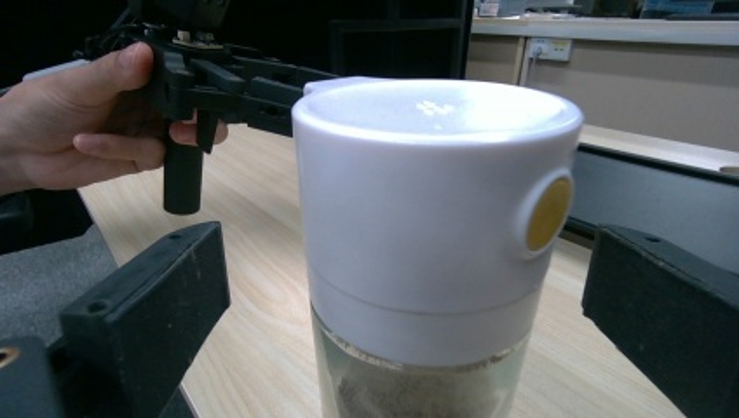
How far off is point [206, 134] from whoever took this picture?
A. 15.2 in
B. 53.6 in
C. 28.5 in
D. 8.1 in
D. 8.1 in
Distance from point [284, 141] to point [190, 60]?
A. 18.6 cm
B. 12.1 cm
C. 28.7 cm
C. 28.7 cm
